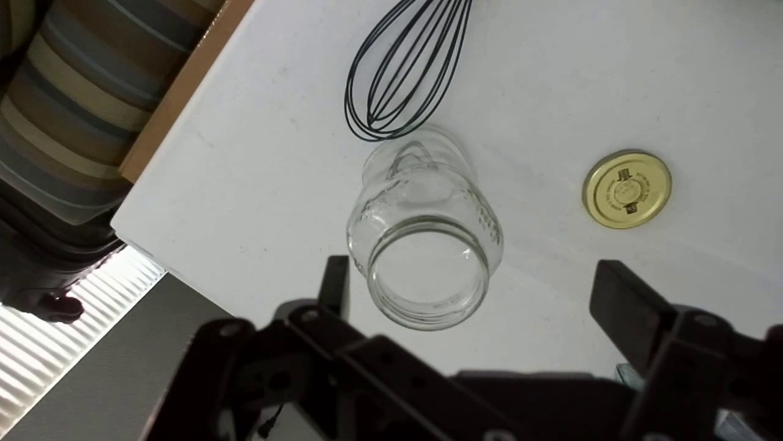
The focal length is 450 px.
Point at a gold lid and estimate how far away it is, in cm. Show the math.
Pixel: (627, 190)
Endpoints: (582, 189), (670, 189)
Size in pixels = 670 - 582 = 88 px
Real size ~ 6.8 cm
Depth = focal length * real size / size in pixels = 450 * 6.8 / 88 = 34.8 cm
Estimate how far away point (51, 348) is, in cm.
78.2
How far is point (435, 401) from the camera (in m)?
0.08
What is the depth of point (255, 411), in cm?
11.1
